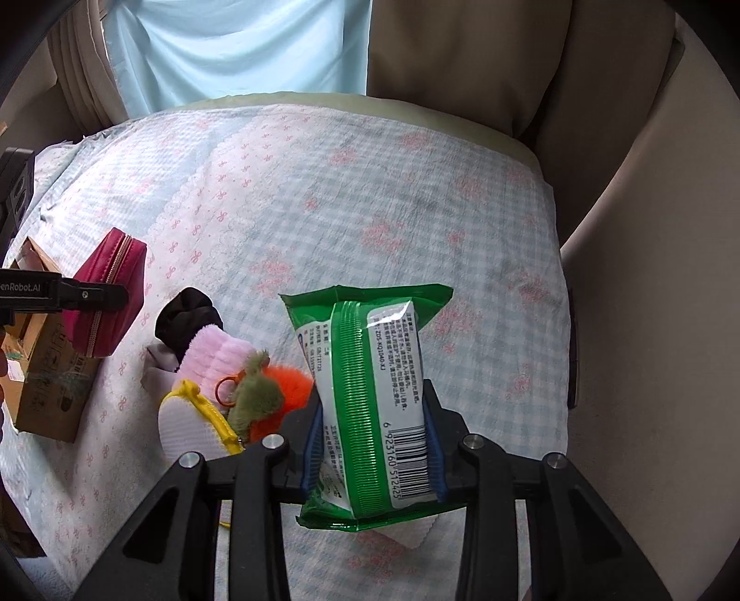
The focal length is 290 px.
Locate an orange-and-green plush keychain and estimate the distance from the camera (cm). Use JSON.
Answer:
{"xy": [268, 392], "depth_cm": 15.3}

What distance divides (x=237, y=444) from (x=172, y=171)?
0.466m

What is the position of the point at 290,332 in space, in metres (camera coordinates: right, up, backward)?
(-0.069, -0.014, -0.237)

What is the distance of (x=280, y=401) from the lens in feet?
0.506

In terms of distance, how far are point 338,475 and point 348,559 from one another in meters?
0.139

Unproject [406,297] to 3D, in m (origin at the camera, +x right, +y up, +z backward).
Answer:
(0.014, 0.008, -0.115)

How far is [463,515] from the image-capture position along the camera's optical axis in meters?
0.171

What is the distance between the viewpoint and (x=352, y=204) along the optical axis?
0.306 metres

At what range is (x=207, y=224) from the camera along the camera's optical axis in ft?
0.962

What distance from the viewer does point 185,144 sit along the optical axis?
1.278 ft

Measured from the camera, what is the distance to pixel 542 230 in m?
0.298

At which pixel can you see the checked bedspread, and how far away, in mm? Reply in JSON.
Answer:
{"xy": [370, 208], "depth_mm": 304}

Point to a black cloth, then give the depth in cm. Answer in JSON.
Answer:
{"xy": [184, 319], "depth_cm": 20.1}

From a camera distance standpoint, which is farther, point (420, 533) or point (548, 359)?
point (548, 359)

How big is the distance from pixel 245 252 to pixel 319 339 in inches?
8.55

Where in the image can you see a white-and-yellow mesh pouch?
(194, 425)

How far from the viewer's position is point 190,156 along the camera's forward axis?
1.203 ft

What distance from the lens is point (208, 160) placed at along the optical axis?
0.355 metres

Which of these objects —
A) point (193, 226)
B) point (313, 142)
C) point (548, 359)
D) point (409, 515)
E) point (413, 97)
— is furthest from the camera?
point (413, 97)

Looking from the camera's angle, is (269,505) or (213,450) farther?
(213,450)

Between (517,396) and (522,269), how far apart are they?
0.137m
